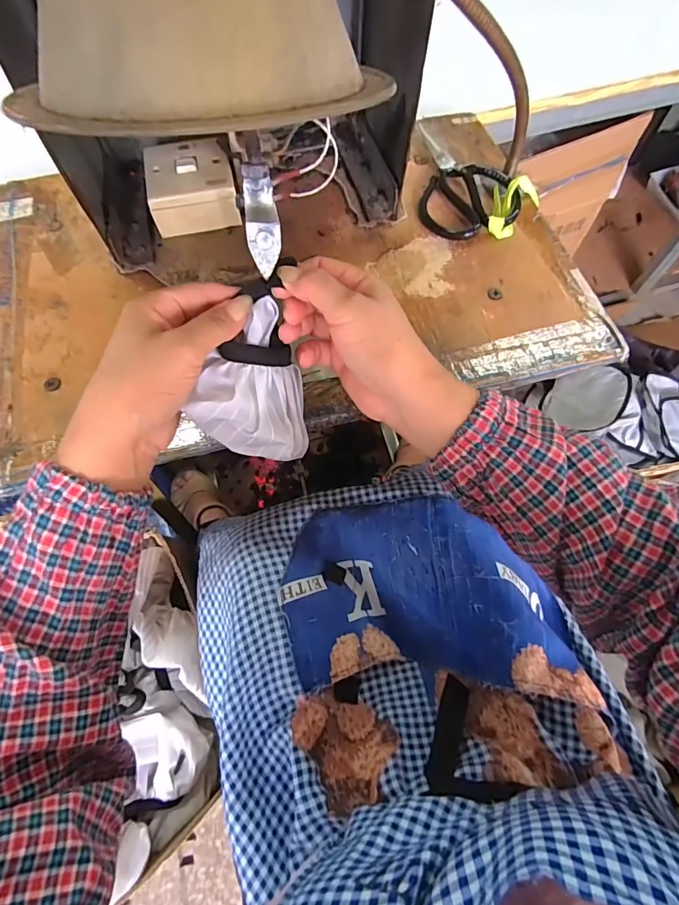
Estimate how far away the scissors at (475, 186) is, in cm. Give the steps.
Opposite edges: (468, 116), (468, 240)
Real size across the view ≈ 14.0 cm
Size in pixels = 240 − 116 = 124 px
Focal length ≈ 440 px
Distance from the camera = focal length × real size / size in pixels = 440 × 14.0 / 124 = 49.7 cm
